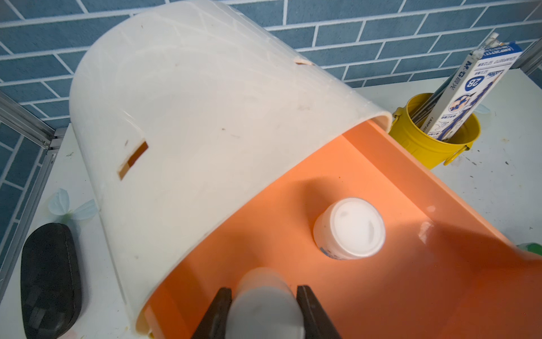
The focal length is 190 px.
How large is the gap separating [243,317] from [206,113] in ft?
0.300

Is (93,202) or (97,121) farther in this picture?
(93,202)

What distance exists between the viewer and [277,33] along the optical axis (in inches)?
13.94

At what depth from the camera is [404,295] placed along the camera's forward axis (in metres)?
0.124

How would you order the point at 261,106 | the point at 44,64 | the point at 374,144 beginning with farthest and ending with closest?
1. the point at 44,64
2. the point at 374,144
3. the point at 261,106

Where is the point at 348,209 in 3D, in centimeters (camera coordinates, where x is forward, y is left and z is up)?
(11.3, -5.0, -1.6)

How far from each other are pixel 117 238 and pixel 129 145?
0.048 meters

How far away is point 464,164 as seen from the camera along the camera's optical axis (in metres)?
0.371

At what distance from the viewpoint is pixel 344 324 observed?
0.381 feet

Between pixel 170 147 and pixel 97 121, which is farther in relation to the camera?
pixel 97 121

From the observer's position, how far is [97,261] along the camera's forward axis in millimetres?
304

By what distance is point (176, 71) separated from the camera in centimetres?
12.2

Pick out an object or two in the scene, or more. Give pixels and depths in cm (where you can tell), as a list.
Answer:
- pulled-out peach drawer (278, 211): 14.2 cm
- white jar (261, 282)

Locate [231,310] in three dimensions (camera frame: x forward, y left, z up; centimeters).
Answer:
(7.6, 1.3, -4.8)

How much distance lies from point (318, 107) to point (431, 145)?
259mm

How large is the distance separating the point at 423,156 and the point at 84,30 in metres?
0.567

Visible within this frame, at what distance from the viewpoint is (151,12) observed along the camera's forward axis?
15.2 cm

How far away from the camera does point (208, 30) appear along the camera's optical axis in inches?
5.52
